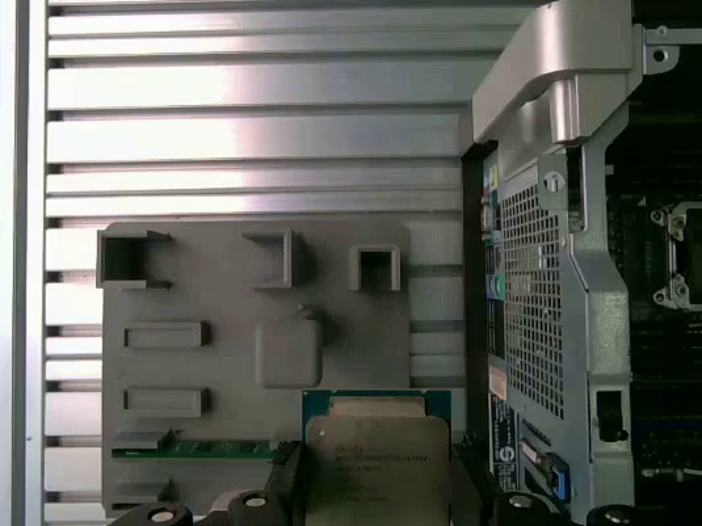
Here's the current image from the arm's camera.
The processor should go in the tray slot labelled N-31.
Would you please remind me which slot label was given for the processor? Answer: Slot N-31
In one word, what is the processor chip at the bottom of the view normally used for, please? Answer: Computing
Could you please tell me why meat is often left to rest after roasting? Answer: Resting helps the meat keep its juices when it is sliced.
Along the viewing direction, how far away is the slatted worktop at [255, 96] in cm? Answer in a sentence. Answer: From the viewpoint of this photo, the slatted worktop at [255, 96] is 37.9 cm away.
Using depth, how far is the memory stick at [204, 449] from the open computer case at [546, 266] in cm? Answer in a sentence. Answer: distance from the memory stick at [204, 449] to the open computer case at [546, 266] is roughly 25.2 cm
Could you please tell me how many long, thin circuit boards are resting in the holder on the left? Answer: There is one long, thin circuit board in the holder.
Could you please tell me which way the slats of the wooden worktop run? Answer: Sideways, but the worktop is metal, not wooden.
